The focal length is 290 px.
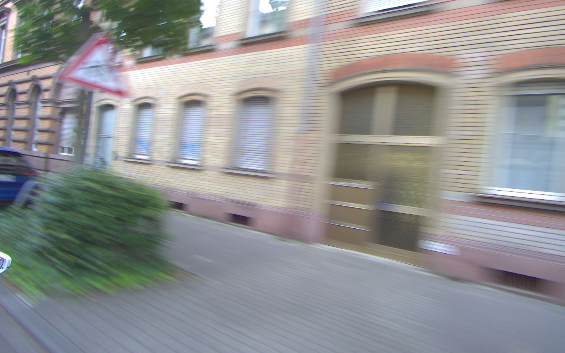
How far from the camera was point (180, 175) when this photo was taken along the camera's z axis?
8867 millimetres

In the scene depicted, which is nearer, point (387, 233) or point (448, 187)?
point (448, 187)

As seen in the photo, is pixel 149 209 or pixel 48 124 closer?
pixel 149 209

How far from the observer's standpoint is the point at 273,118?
7221 millimetres

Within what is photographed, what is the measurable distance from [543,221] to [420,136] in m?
2.31

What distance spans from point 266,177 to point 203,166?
2235 mm

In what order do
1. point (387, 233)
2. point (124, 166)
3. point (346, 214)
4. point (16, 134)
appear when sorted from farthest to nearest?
1. point (16, 134)
2. point (124, 166)
3. point (346, 214)
4. point (387, 233)

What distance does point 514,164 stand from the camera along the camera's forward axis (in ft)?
17.1

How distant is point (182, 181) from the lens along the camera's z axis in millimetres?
8811

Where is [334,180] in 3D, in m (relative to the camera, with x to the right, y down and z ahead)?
(1.13, -0.09, 6.50)

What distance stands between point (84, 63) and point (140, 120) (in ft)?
24.0

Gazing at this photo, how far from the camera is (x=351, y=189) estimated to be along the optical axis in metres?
6.32

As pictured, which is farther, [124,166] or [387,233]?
[124,166]

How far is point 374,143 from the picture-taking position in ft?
19.9

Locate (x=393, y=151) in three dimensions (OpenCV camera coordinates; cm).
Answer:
(222, -64, 588)

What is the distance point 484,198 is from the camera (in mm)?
4869

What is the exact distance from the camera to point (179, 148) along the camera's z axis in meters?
9.18

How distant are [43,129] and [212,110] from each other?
35.1ft

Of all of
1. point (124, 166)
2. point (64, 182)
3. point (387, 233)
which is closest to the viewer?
point (387, 233)

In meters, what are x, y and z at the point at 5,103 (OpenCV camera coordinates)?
(-15.93, -4.49, 16.63)

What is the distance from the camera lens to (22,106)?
50.1 feet

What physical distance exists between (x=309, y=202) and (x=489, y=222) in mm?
3347

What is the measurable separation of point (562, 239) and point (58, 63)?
8.72m
